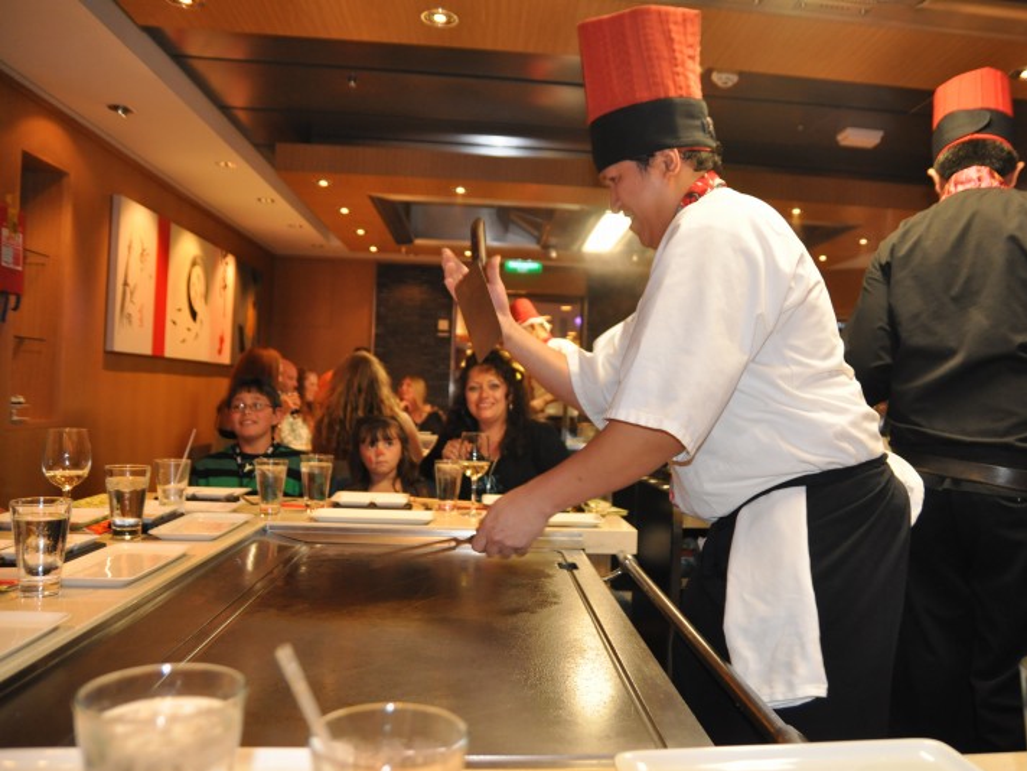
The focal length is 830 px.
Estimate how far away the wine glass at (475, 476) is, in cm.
209.4
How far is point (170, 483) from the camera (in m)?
1.652
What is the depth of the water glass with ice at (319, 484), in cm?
189.9
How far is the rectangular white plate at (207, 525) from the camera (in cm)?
147.8
